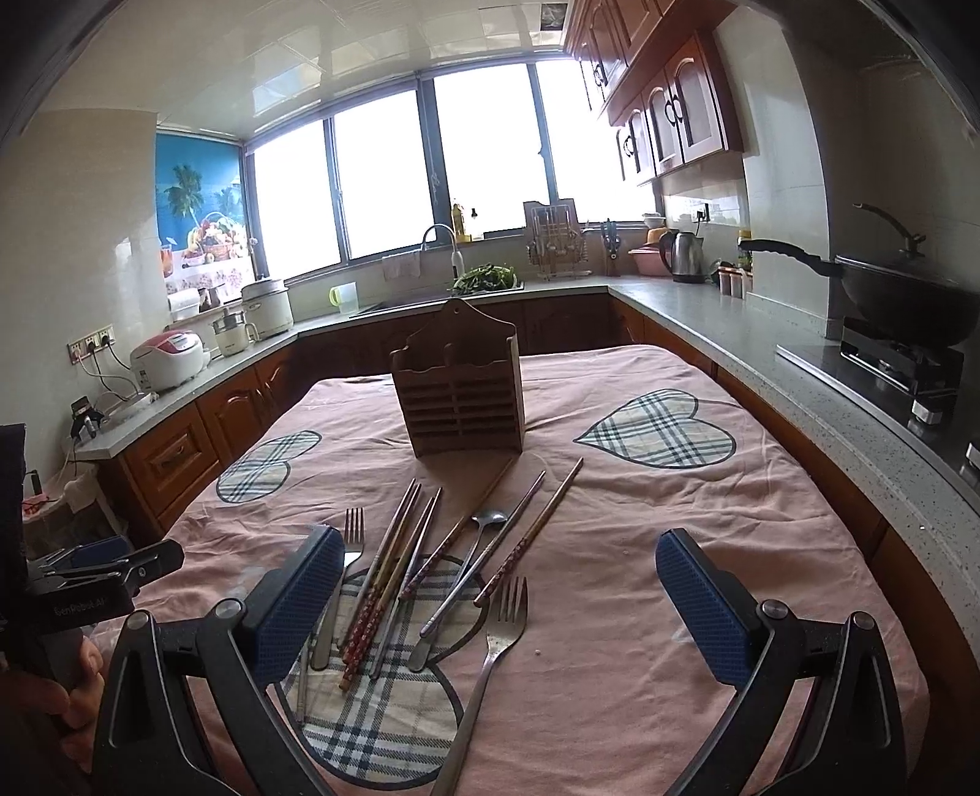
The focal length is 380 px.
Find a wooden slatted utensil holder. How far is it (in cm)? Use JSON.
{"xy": [457, 371], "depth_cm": 42.1}
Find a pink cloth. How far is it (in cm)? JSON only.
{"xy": [607, 697], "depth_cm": 17.2}
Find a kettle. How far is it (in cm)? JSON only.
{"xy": [689, 266], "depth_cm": 133.0}
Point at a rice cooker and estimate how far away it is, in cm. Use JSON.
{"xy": [267, 297], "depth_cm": 154.9}
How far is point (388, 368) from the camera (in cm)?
162.3
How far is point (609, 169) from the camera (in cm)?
176.8
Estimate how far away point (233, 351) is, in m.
1.399
